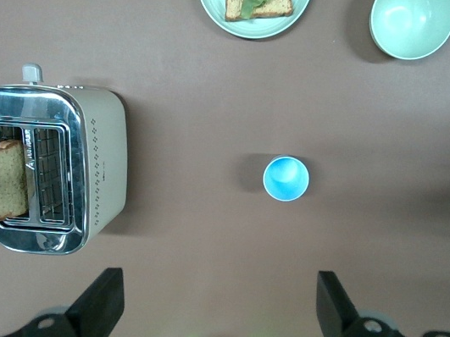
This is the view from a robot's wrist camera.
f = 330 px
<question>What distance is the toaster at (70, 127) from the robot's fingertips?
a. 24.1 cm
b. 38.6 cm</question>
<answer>b</answer>
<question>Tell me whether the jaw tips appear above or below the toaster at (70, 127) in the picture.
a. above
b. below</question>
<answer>b</answer>
